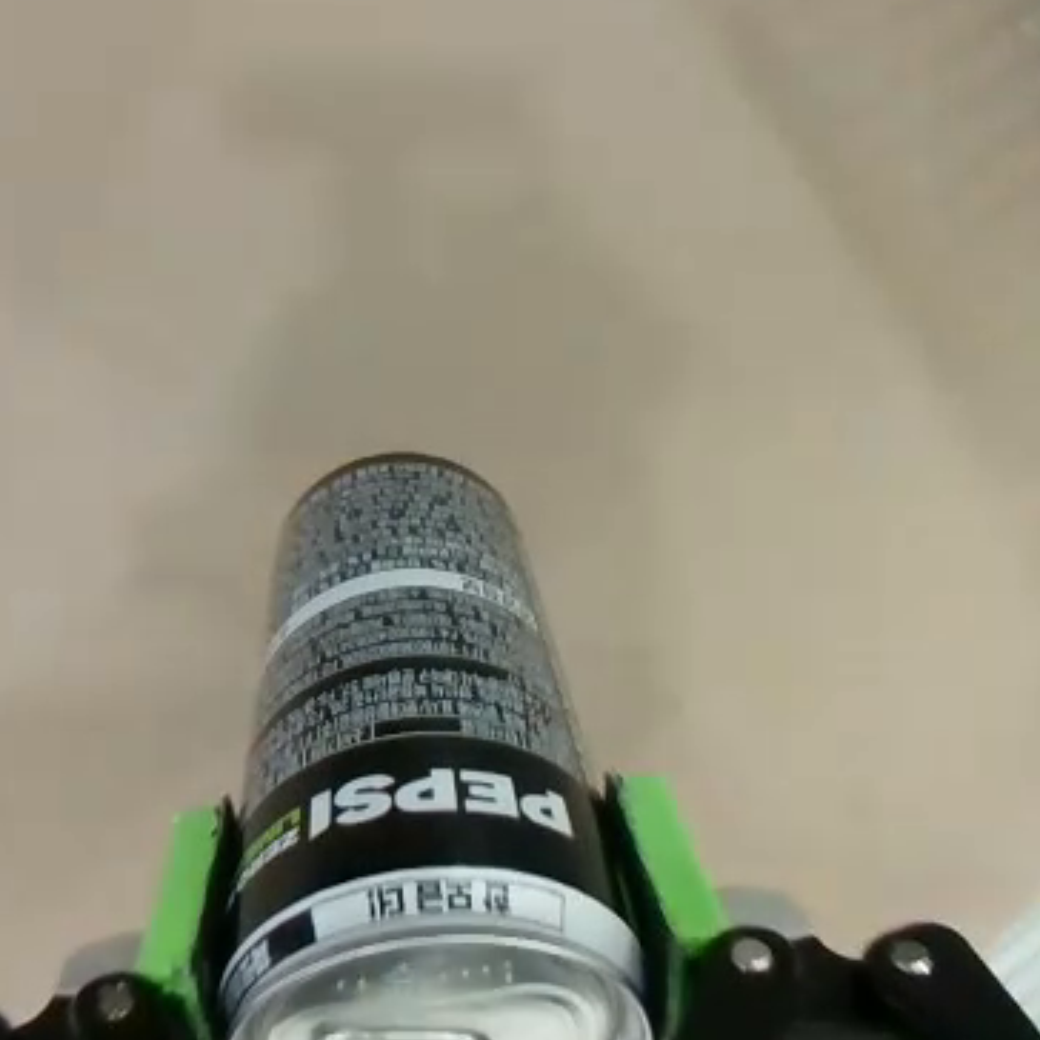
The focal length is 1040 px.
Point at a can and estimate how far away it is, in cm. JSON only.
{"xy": [432, 952], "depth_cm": 10.1}
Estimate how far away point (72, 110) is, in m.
0.27
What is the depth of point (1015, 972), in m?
0.51
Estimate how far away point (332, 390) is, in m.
0.29
